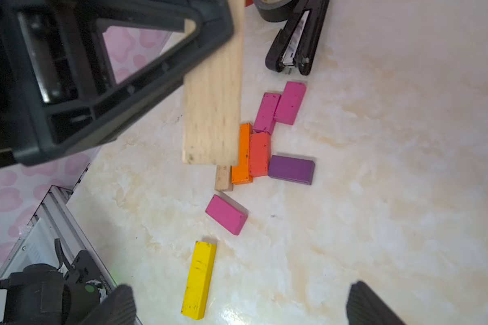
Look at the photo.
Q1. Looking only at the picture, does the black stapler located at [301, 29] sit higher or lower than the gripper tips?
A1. higher

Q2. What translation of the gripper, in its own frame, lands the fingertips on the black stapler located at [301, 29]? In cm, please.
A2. right by 10.0 centimetres, then up by 4.5 centimetres, then forward by 40.0 centimetres

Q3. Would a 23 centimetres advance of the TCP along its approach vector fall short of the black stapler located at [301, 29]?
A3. yes

